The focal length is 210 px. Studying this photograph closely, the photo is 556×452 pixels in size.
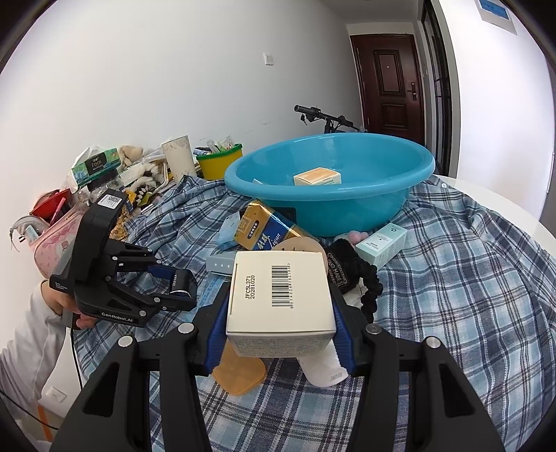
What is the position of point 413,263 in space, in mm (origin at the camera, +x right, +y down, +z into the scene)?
(167, 38, 222)

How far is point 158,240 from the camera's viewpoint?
1.130 ft

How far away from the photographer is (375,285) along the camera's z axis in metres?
0.168

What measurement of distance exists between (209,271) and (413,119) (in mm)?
4258

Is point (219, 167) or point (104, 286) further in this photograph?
point (219, 167)

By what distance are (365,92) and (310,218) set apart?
4.214m

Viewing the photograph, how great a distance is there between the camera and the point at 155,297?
19.8cm

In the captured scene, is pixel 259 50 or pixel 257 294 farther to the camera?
pixel 259 50

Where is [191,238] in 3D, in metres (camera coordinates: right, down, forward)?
(-0.154, 0.010, 0.369)

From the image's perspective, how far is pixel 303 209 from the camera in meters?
0.244

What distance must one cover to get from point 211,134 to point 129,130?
1.416ft

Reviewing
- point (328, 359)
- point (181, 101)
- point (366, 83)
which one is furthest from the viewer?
point (366, 83)

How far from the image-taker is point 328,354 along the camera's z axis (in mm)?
124

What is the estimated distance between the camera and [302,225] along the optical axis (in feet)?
0.883

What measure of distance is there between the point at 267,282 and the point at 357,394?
4.91 inches

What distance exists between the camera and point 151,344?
0.224 ft

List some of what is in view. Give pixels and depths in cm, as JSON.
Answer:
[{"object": "small orange-topped box", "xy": [318, 175], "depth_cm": 34.1}, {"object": "black scrunchie", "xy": [351, 275], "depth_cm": 18.0}, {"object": "yellow tub", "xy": [219, 161], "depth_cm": 59.0}, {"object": "white barcoded box", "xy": [281, 299], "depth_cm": 9.9}, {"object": "blue basin", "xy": [330, 187], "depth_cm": 20.0}]

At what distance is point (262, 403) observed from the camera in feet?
0.440
